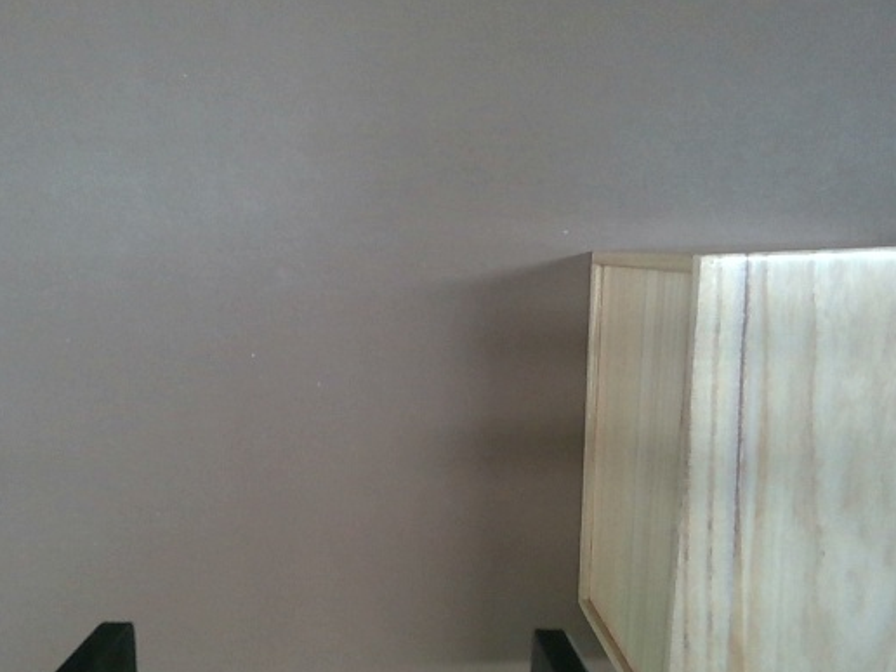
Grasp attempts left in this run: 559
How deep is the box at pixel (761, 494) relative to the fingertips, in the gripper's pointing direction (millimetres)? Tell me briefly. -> 261 mm or so.
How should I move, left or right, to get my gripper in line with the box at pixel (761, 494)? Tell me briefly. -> That's right.
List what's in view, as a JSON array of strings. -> ["wooden box", "plain grey surface", "two black gripper fingertips"]
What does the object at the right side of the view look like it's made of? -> It looks like it's made of light-coloured wood.
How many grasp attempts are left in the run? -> There are 559 grasp attempts left.
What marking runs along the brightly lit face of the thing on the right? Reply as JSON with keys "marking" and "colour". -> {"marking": "grain streaks", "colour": "brown"}
